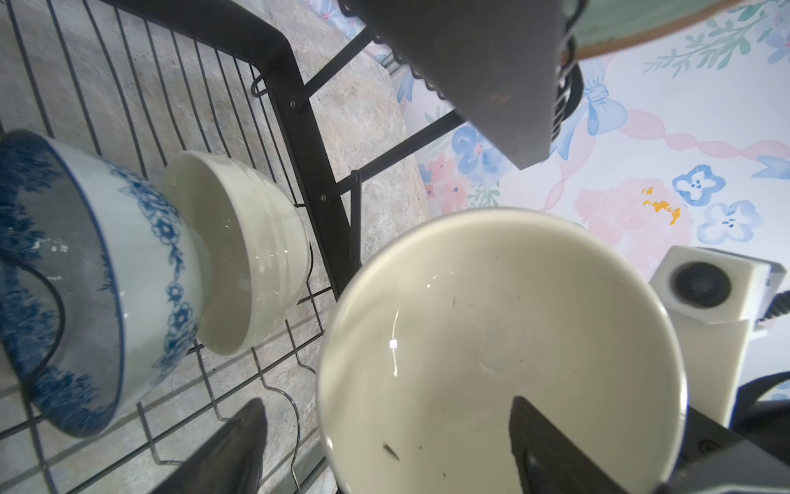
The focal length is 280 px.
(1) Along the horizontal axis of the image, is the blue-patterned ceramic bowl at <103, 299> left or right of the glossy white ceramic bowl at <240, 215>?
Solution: left
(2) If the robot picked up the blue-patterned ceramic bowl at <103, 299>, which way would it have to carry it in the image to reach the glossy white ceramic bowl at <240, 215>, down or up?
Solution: up
